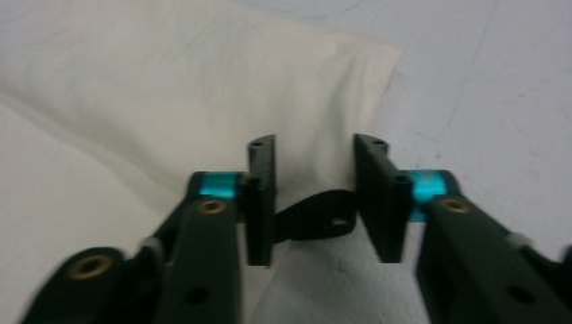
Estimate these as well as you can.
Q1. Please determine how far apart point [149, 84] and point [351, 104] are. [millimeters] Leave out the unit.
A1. 107

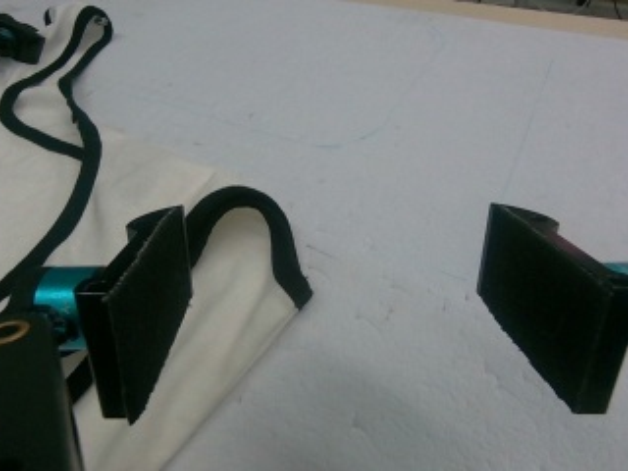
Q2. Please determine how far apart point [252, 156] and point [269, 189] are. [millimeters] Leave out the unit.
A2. 30

